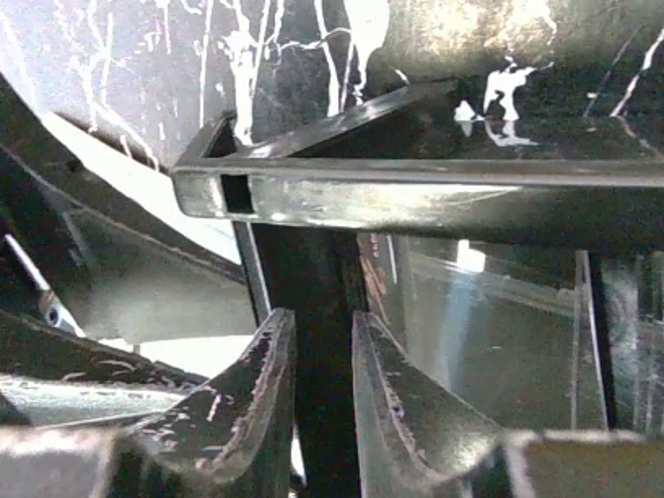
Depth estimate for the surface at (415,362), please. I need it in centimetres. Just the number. 20.3
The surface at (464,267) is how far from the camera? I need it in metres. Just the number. 0.179
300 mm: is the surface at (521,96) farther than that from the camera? No
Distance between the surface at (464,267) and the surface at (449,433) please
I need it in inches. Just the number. 4.1
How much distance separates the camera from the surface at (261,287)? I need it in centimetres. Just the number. 15.8
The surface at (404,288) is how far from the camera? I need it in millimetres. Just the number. 195
